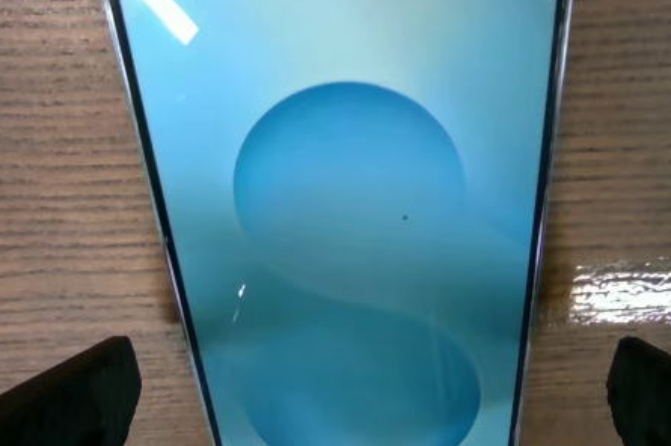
<question>If the end effector wanted to touch the phone near [349, 204], how should it shift along each of its own axes? (in mm) A rough figure will do. Tell me briefly.</question>
<answer>The phone near [349, 204] is 5mm left, 31mm up and 8mm forward.</answer>
